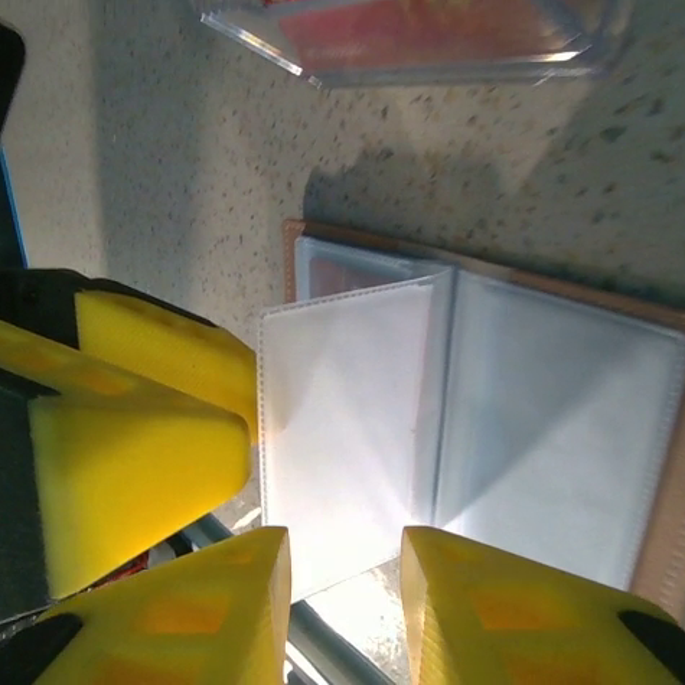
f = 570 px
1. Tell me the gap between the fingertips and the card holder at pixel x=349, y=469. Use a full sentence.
The distance separating the card holder at pixel x=349, y=469 from the fingertips is 2.5 inches.
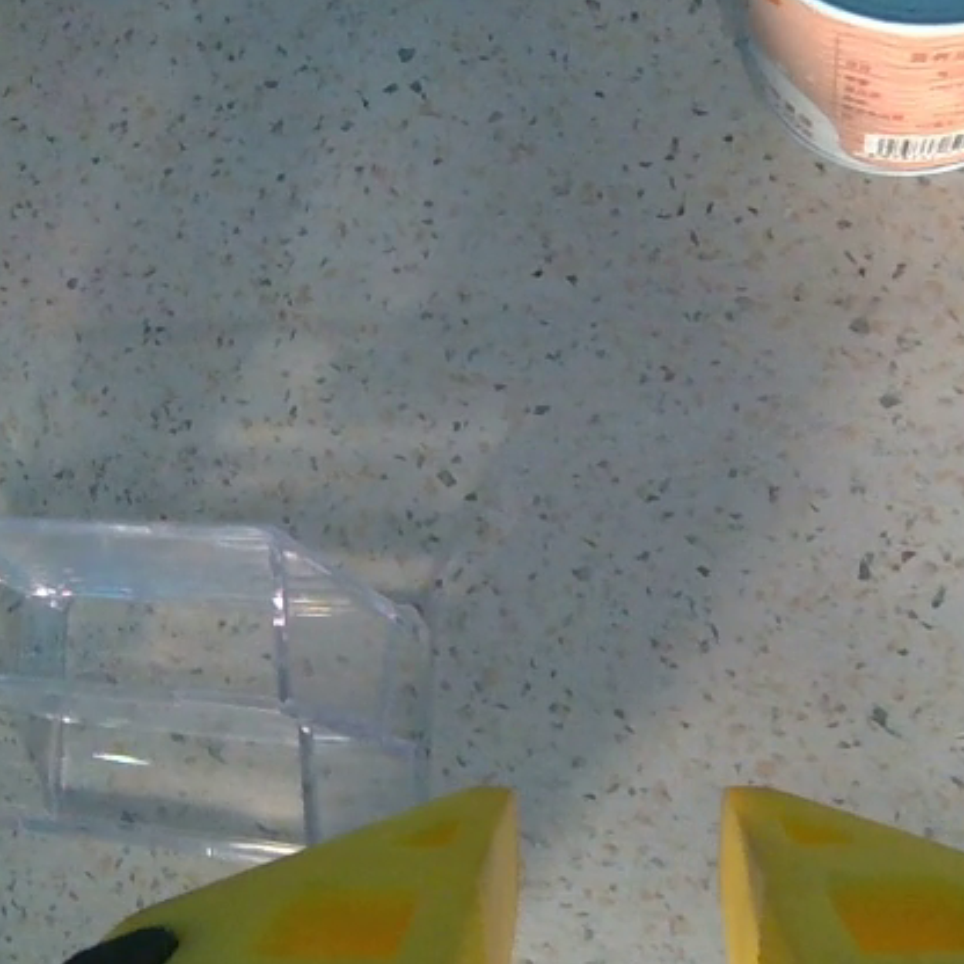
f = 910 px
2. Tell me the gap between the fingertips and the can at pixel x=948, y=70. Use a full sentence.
The distance separating the can at pixel x=948, y=70 from the fingertips is 5.2 inches.
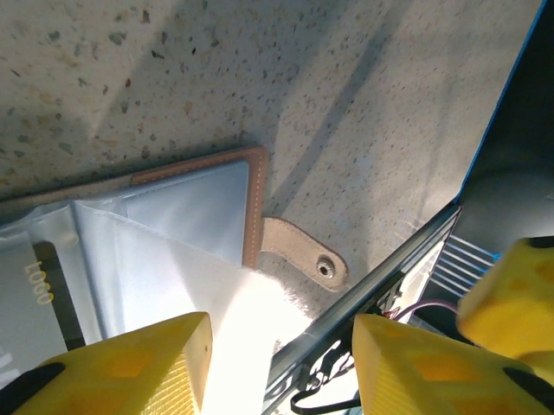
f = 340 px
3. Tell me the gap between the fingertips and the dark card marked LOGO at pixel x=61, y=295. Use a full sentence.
The distance separating the dark card marked LOGO at pixel x=61, y=295 from the fingertips is 2.6 inches.
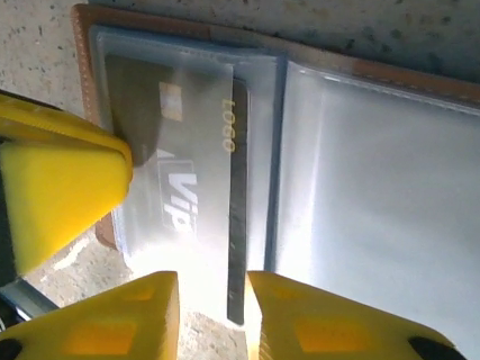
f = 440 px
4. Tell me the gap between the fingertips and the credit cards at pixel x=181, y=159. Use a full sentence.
The distance separating the credit cards at pixel x=181, y=159 from the fingertips is 1.9 inches.
